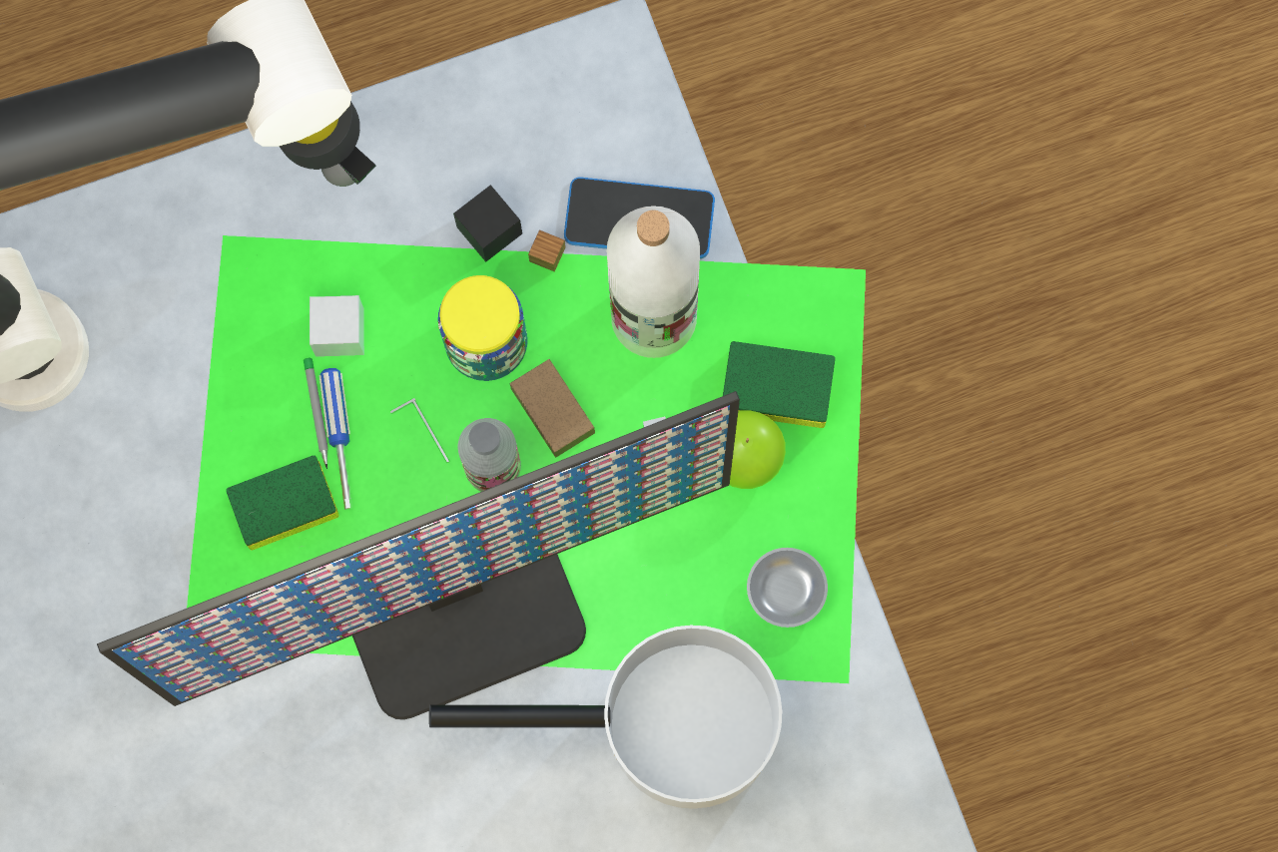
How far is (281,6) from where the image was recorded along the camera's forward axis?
2.350 metres

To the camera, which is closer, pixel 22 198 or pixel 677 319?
pixel 677 319

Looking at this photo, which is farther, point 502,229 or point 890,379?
point 890,379

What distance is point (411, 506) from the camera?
2.727m

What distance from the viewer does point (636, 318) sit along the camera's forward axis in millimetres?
2625

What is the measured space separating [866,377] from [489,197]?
988 mm

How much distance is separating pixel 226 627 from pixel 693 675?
0.544m

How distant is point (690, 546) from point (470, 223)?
39.6 cm

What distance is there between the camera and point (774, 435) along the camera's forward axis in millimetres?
2676

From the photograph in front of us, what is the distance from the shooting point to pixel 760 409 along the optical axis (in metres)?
2.714

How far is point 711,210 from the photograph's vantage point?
2.787 m

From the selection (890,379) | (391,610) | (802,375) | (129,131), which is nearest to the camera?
(129,131)

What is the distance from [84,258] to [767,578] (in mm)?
777

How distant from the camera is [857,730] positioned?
105.19 inches

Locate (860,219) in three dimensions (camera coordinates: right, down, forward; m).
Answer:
(0.300, -0.279, 3.660)

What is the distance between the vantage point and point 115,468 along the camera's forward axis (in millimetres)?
2738

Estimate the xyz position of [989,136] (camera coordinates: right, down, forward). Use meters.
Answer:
(0.479, -0.396, 3.686)
